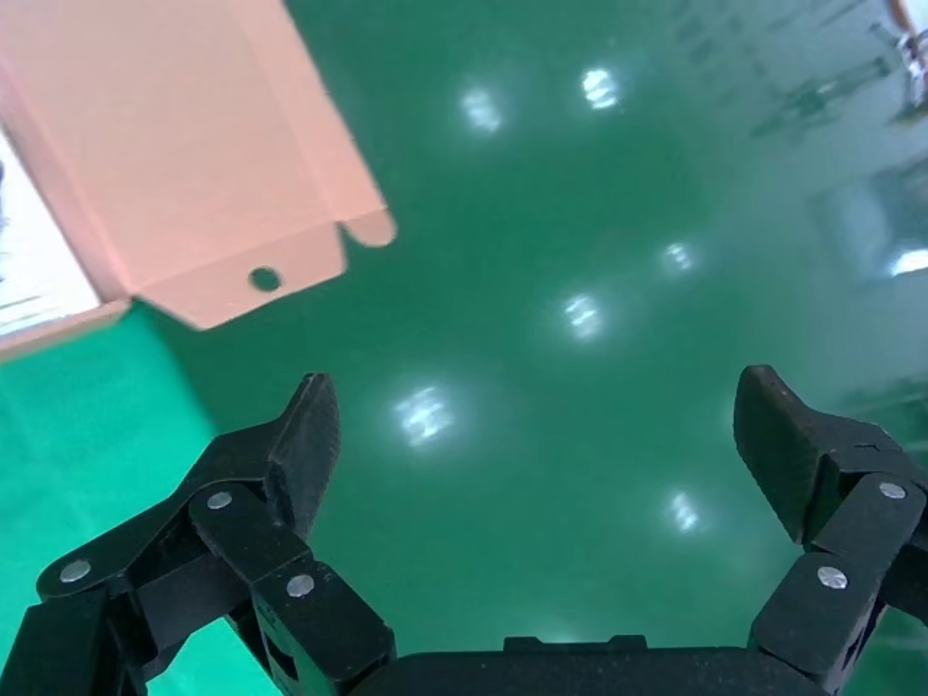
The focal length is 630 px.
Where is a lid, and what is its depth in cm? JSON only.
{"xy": [167, 145], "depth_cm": 46.9}
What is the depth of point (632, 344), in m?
0.917
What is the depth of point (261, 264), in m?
0.492
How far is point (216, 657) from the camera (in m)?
0.457
